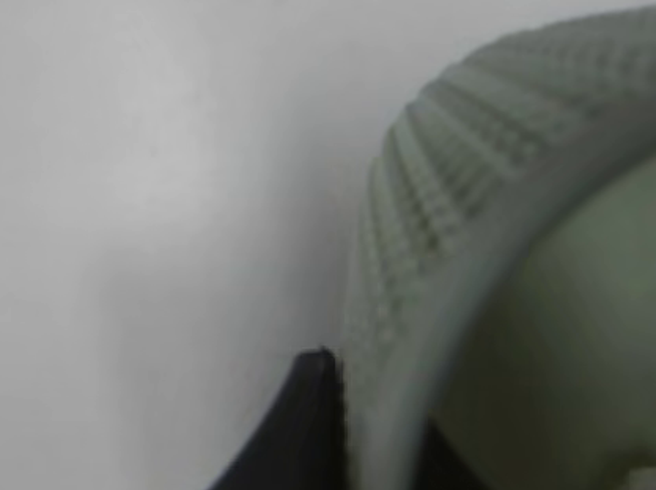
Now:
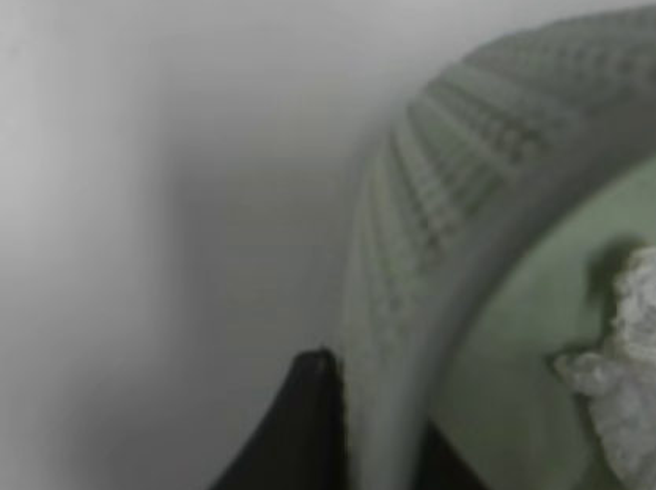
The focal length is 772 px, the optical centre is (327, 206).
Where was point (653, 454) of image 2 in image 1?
out of view
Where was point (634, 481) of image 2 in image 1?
out of view
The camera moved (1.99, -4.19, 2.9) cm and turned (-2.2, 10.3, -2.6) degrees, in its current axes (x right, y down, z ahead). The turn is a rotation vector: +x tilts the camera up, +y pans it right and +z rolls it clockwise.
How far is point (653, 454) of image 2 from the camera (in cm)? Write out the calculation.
In image 1: out of view, so can't triangulate
Estimated depth ≈ 16.5 cm
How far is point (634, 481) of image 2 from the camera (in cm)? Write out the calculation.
In image 1: out of view, so can't triangulate
Estimated depth ≈ 16.7 cm
